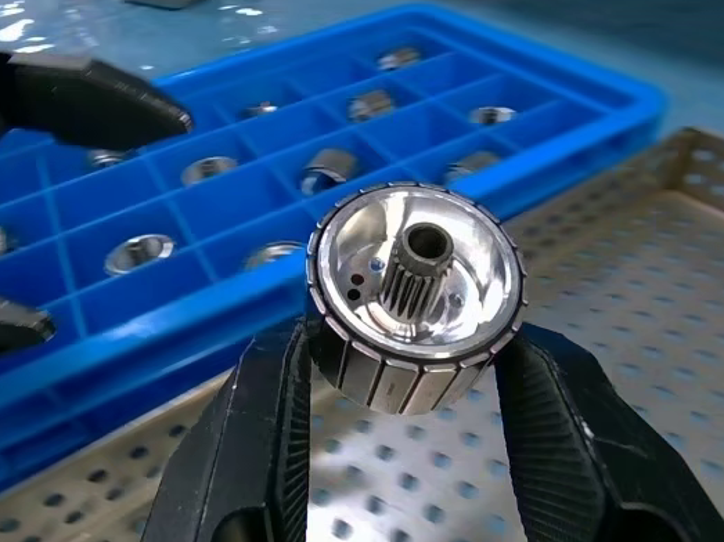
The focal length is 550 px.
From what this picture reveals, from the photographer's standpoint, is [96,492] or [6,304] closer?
[6,304]

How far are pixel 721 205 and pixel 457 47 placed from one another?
0.198 meters

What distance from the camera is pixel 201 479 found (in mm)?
60

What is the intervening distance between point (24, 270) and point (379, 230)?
0.221 metres

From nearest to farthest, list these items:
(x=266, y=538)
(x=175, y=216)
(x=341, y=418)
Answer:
(x=266, y=538) → (x=341, y=418) → (x=175, y=216)

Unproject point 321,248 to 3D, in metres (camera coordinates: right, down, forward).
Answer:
(-0.007, -0.004, 0.092)

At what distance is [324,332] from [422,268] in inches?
0.77

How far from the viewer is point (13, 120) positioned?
0.159 m

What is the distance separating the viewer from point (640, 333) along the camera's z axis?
24.6 centimetres

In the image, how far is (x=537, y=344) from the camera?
8.4 cm

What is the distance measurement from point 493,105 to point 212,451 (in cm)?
33.9

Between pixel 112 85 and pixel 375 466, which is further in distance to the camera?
pixel 375 466

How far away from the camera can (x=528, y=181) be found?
252mm

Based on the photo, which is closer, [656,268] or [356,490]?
[356,490]

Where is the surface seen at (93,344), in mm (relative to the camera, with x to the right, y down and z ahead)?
(-90, 25, 178)

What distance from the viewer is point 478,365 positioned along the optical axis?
0.277ft

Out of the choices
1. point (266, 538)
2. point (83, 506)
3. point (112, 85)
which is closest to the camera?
point (266, 538)

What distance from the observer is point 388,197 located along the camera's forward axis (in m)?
0.097

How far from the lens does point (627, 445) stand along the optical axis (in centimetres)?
6.4

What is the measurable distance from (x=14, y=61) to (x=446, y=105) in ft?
0.812

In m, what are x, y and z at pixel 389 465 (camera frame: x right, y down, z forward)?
(0.011, 0.074, 0.207)

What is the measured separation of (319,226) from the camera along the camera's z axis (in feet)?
0.310

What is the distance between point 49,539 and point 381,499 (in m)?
0.116
